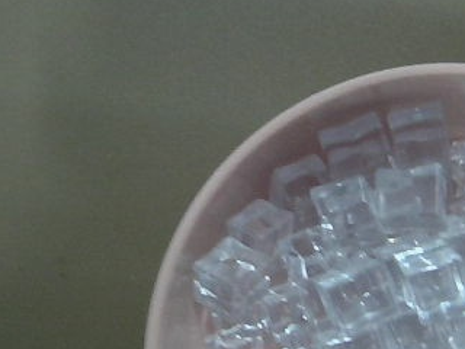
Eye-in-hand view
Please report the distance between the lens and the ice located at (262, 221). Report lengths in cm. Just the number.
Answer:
27.7
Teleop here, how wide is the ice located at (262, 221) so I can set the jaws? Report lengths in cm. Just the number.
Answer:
2.1
